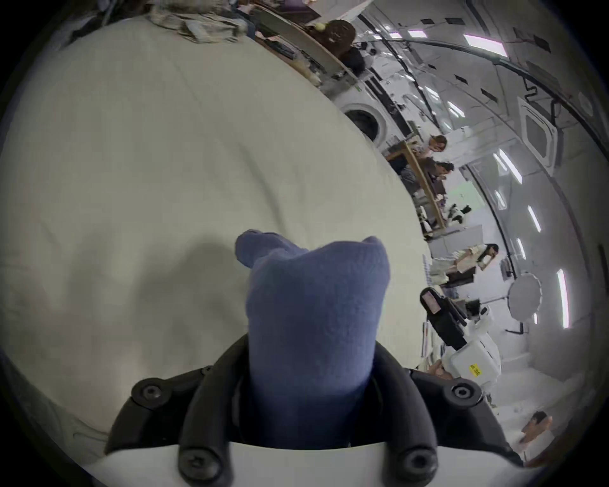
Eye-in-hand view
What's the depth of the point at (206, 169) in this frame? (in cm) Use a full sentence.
The point at (206, 169) lies at roughly 18.7 cm from the camera.

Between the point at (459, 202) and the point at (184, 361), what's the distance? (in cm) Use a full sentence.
The 3D distance between the point at (459, 202) and the point at (184, 361) comes to 546.9 cm.

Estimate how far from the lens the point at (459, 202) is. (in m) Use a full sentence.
In this image, the depth of the point at (459, 202) is roughly 3.491 m.

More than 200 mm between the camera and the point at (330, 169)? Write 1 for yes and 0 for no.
1

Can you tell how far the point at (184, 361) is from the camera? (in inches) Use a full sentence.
Relative to the camera, the point at (184, 361) sits at a depth of 4.7 in.

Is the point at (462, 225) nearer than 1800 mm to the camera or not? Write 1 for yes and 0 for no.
0

